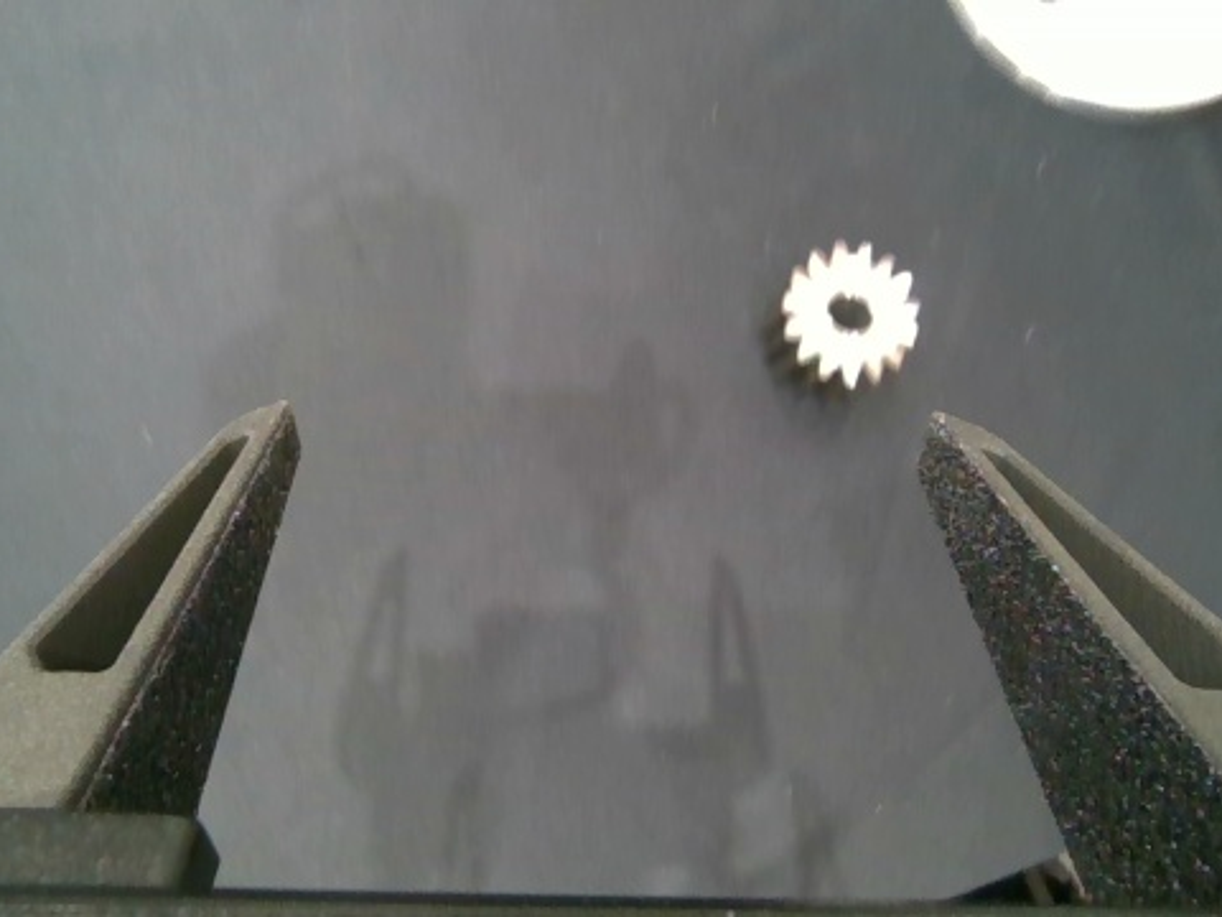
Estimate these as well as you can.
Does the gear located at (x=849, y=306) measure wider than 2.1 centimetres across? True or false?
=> True
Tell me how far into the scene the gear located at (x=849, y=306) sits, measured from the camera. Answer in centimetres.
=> 26.1
